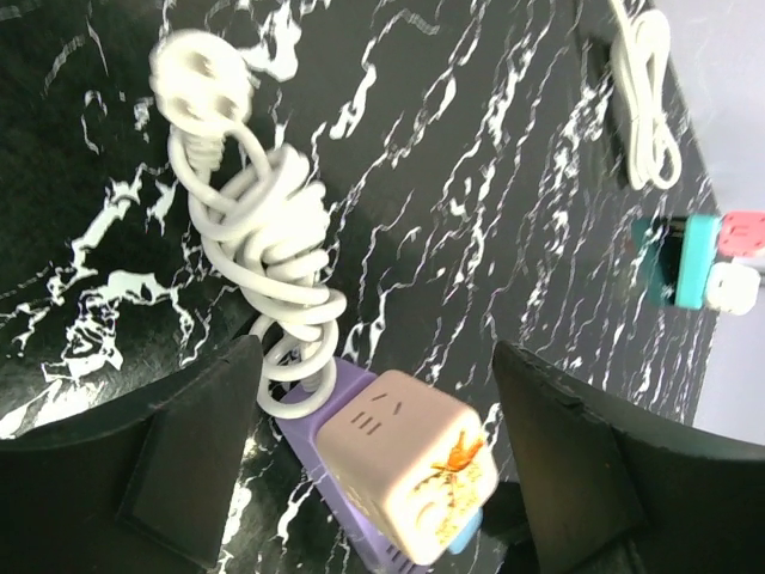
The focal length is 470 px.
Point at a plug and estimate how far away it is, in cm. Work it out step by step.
Location: (200, 83)
Opposite edges: (200, 31), (200, 136)
Apparent size = 136 - 31 = 105 px
True size ≈ 3.8 cm
Depth = focal length * true size / apparent size = 470 * 3.8 / 105 = 17.0 cm
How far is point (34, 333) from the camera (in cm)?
17.9
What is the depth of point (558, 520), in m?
0.094
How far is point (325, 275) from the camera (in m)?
0.267
